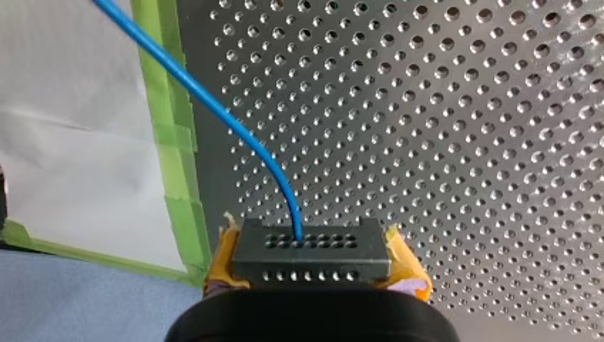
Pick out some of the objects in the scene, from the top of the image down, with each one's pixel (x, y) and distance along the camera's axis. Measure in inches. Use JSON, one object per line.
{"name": "green masking tape", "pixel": [170, 106], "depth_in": 15.3}
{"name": "white paper sheet", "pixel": [80, 163], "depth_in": 18.8}
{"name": "blue fabric", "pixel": [43, 298], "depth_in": 25.1}

